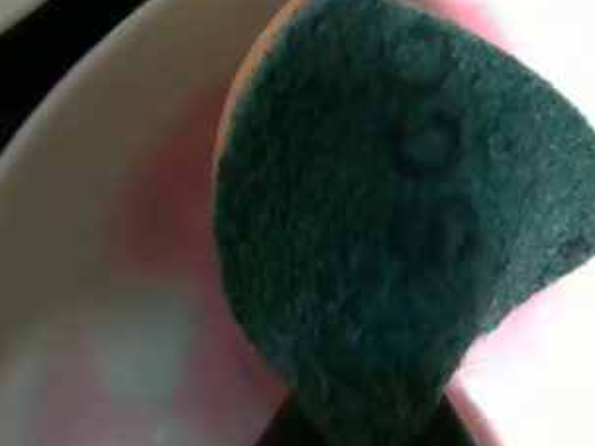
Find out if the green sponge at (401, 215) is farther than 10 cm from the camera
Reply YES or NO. NO
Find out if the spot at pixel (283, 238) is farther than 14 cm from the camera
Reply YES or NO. NO
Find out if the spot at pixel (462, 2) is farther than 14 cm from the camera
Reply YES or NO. NO
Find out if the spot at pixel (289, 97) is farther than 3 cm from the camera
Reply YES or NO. YES
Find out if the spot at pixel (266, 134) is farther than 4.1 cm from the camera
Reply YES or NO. YES
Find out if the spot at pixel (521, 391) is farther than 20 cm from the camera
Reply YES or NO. NO
